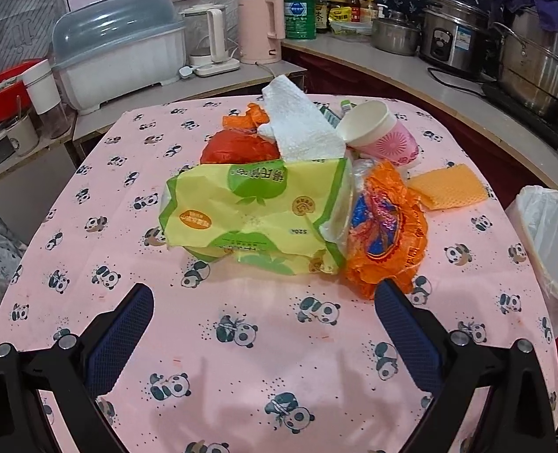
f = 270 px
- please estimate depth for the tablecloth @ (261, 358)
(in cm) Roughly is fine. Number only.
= 20
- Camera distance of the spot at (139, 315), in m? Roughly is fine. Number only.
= 0.09
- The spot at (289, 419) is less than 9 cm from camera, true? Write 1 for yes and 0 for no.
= 0
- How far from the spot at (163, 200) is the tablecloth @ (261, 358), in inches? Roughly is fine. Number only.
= 6
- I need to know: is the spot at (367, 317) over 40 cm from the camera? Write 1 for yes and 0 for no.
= 0
